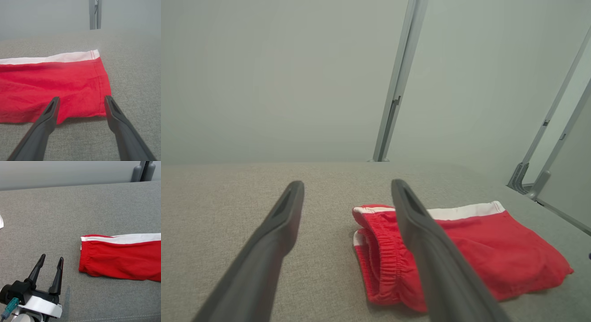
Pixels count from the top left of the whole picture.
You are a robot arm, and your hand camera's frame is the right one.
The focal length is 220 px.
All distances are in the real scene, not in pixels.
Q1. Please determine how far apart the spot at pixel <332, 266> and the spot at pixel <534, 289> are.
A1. 24.5 centimetres

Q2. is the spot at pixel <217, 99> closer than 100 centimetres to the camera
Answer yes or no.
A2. yes

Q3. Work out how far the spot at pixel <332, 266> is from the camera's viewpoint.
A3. 23.2 centimetres

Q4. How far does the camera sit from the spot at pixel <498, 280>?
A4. 24.1 centimetres

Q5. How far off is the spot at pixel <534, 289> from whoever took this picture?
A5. 27.2 centimetres

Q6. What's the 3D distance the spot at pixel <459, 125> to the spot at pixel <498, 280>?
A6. 88.2 centimetres

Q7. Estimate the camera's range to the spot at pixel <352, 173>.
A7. 45.6 centimetres

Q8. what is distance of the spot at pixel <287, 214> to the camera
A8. 7.7 centimetres

